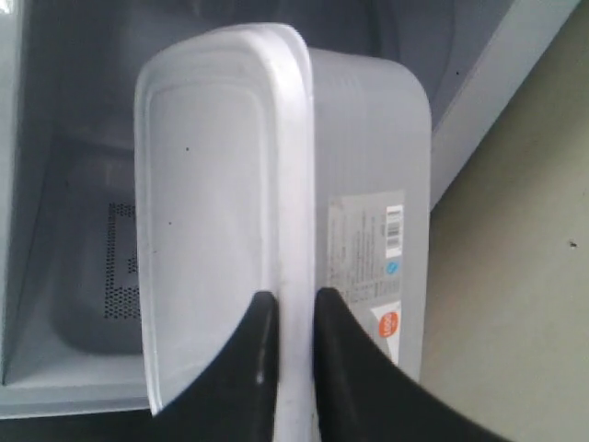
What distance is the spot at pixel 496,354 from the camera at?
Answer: about 25.0 cm
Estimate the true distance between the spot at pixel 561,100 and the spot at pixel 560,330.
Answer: about 11.7 cm
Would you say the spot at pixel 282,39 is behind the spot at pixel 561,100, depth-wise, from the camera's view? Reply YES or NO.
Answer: NO
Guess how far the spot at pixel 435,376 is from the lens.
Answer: about 28.5 cm
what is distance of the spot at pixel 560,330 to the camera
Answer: about 22.1 cm
